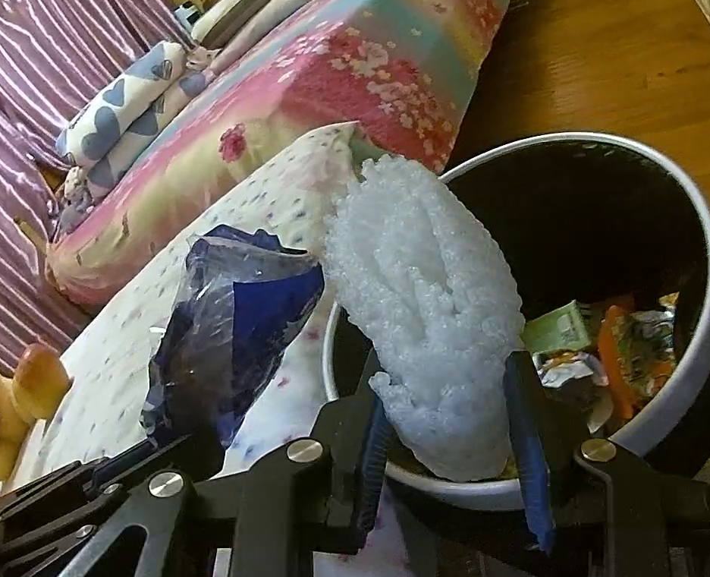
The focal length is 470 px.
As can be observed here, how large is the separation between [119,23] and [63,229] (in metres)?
1.557

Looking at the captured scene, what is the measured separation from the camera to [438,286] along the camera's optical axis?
11.7 cm

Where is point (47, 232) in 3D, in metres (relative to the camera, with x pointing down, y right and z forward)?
(-0.227, -1.572, 1.975)

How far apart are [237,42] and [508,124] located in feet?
4.141

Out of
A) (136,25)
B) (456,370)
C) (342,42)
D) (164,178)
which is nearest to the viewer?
(456,370)

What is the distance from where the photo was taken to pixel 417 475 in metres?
0.158

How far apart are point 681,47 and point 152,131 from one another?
1.747 meters

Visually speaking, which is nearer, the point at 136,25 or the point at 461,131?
the point at 461,131

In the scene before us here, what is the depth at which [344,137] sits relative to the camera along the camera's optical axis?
17.06 inches

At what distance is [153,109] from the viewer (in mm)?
1594

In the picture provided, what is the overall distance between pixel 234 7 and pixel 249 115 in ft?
4.577

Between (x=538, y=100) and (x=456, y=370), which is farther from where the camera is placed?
(x=538, y=100)

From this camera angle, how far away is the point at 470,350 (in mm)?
108

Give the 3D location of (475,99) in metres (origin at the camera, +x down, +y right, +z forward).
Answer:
(-0.524, 0.324, 1.189)

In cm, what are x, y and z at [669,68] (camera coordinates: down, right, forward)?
(-49.1, 69.0, 78.8)

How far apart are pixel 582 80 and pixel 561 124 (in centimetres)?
17.3

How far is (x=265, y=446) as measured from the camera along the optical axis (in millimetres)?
198

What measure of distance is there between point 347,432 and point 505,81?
4.259 feet

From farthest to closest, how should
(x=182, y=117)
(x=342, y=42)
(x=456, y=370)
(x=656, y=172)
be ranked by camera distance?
1. (x=182, y=117)
2. (x=342, y=42)
3. (x=656, y=172)
4. (x=456, y=370)

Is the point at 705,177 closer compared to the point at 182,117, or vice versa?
the point at 705,177

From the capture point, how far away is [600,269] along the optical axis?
25.8 centimetres

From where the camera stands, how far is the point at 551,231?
0.254 meters

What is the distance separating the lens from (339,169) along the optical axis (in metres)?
0.376
